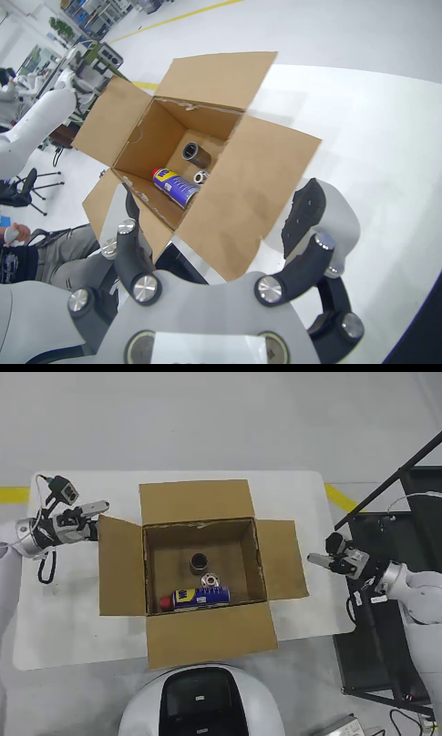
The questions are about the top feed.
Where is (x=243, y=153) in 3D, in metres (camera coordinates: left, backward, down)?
(-0.038, -0.254, -0.033)

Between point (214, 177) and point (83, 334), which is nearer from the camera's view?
point (83, 334)

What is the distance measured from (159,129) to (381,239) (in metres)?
0.568

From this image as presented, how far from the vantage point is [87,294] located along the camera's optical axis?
0.200ft

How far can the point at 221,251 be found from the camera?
0.226 meters

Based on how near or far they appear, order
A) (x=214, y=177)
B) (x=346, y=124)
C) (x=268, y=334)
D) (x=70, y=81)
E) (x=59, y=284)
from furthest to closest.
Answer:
(x=59, y=284), (x=70, y=81), (x=346, y=124), (x=214, y=177), (x=268, y=334)

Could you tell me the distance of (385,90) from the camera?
1.045ft

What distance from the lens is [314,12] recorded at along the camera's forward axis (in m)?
1.333

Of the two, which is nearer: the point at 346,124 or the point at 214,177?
the point at 214,177

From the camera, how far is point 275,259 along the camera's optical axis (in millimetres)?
322

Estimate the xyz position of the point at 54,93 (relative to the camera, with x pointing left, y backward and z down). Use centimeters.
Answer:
(44.9, -41.6, -22.2)

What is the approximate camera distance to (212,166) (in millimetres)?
461

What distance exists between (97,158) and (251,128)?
17.32 inches

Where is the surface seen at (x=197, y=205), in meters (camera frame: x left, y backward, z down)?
(0.033, -0.261, 0.048)

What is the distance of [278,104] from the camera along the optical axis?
438mm

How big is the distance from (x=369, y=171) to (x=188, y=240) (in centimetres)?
34.5

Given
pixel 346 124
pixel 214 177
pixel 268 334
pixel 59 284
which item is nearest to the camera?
pixel 268 334

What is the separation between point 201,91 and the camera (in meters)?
0.342

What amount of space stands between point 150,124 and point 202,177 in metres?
0.218

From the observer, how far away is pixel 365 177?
0.949ft

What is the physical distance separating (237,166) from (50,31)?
260.77 inches

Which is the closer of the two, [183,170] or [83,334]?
[83,334]

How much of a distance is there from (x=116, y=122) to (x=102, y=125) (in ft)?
0.168
